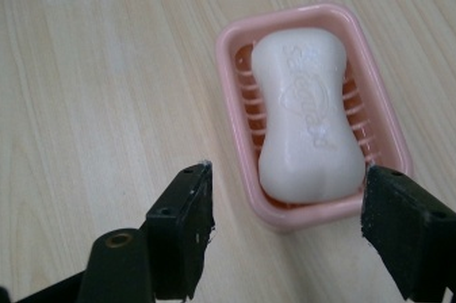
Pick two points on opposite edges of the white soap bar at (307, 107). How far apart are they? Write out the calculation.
Physical span ~ 8.9 cm
Opposite edges: (302, 28), (314, 202)
Span in pixels = sqrt((314 - 302)**2 + (202 - 28)**2) = 174 px
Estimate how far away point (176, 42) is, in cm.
20.5
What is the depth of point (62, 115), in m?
0.193
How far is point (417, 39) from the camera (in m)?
0.200
